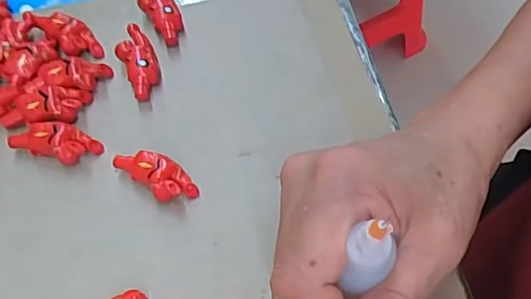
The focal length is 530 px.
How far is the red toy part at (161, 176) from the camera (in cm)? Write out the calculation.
Edges: (113, 158), (199, 195)
True size: about 4.6 cm
Size in pixels = sqrt((199 - 113)^2 + (195 - 158)^2) = 94 px
Distance = focal length * true size / size in pixels = 530 * 4.6 / 94 = 25.9 cm
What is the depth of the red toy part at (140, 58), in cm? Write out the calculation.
Edges: (128, 24), (156, 86)
True size: about 3.7 cm
Size in pixels = sqrt((156 - 128)^2 + (86 - 24)^2) = 68 px
Distance = focal length * true size / size in pixels = 530 * 3.7 / 68 = 28.8 cm
